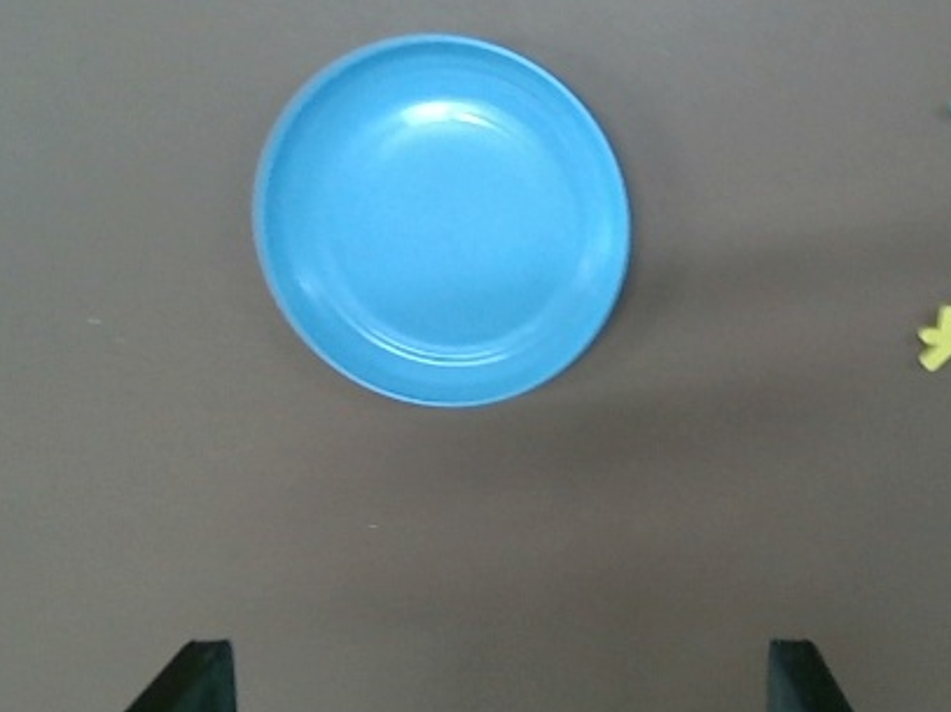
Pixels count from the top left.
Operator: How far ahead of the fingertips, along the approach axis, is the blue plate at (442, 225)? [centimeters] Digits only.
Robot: 33.8
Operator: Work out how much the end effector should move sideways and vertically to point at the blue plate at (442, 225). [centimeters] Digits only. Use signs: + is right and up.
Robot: (-5.5, +8.4)
